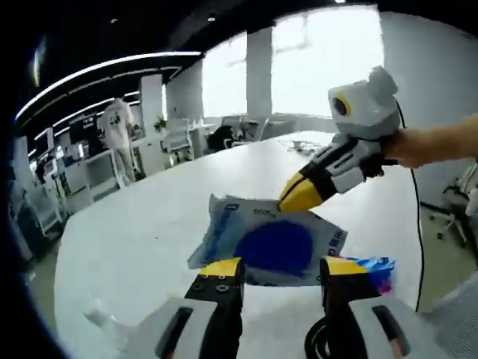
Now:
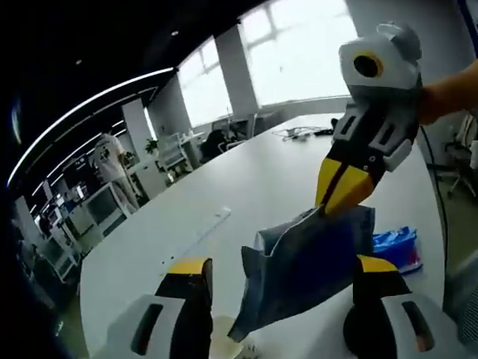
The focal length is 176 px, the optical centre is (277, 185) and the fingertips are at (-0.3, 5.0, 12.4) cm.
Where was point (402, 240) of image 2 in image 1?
[379, 269]
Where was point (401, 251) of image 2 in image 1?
[377, 278]
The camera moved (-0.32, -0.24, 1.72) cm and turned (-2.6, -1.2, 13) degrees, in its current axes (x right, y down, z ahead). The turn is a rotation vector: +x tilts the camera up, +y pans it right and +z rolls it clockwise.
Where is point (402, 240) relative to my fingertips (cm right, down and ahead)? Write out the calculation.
In image 1: (379, 269)
Lens distortion: too large to triangulate
Estimated depth ≈ 24.2 cm
Right of the camera ≈ 22.1 cm
Down from the camera ≈ 9.8 cm
From the fingertips = (right, down, depth) − fingertips = (22.1, 9.8, 24.2) − (-0.3, 5.0, 12.4) = (22.4, 4.8, 11.8) cm
If I closed now, would that point be between the fingertips? no
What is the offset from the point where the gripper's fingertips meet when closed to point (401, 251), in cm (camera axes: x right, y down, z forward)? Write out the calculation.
In image 1: (377, 278)
Lens distortion: too large to triangulate
Estimated depth ≈ 23.8 cm
Right of the camera ≈ 22.0 cm
Down from the camera ≈ 11.7 cm
From the fingertips = (right, down, depth) − fingertips = (22.0, 11.7, 23.8) − (-0.3, 5.0, 12.4) = (22.3, 6.7, 11.4) cm
If I closed now, would that point be between the fingertips? no
